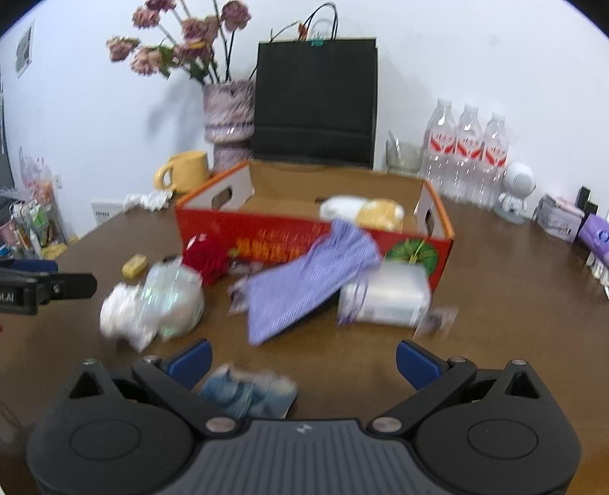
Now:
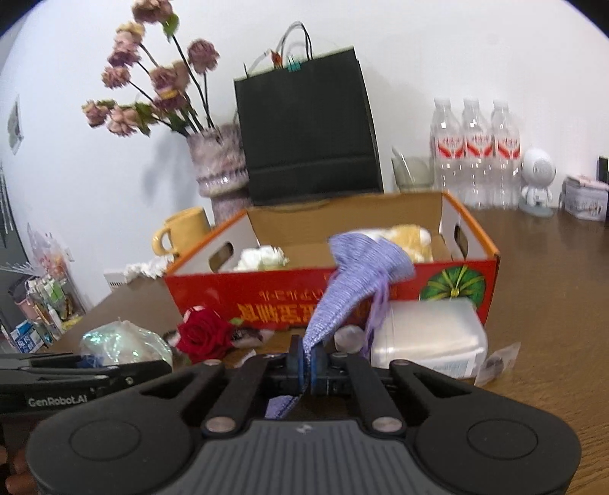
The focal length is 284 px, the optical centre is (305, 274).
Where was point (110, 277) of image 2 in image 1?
[98, 207]
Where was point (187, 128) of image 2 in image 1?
[205, 77]
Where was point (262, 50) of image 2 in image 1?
[290, 22]
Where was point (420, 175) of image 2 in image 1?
[409, 161]
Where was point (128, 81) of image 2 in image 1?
[157, 24]
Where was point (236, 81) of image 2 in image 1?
[261, 43]
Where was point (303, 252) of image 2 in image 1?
[293, 207]
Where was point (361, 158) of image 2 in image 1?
[358, 135]
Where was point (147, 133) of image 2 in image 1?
[166, 76]
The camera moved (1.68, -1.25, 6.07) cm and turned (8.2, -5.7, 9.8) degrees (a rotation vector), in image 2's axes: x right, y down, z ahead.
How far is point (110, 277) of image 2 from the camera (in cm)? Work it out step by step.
Match in image 1: (98, 207)
Lens distortion: too large to triangulate
Depth ≈ 110.4 cm
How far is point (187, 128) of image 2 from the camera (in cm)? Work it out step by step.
Match in image 1: (205, 77)
Lens distortion: too large to triangulate
Depth ≈ 53.6 cm
